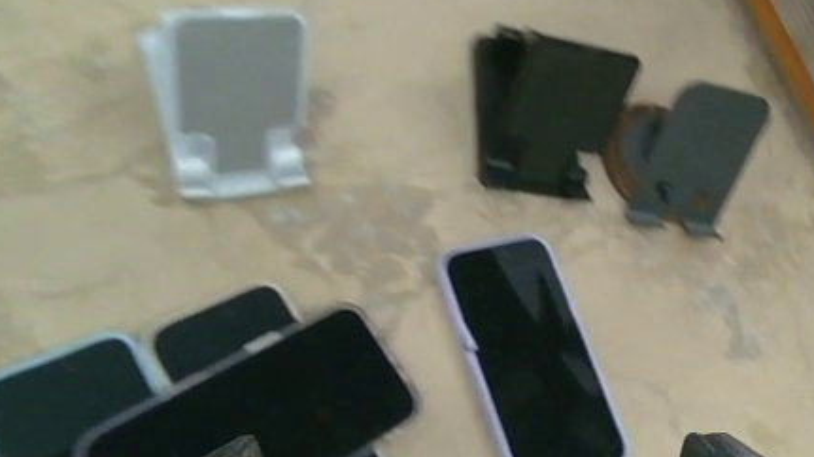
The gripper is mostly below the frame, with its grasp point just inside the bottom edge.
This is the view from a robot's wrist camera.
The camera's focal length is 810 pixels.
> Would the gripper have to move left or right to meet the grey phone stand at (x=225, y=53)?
The grey phone stand at (x=225, y=53)? left.
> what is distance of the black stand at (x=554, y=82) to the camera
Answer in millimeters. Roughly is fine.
The depth is 463mm.
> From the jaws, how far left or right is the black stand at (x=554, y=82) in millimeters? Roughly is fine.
From here, 22mm right.
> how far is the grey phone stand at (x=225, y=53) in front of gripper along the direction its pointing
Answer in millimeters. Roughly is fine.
The grey phone stand at (x=225, y=53): 267mm.
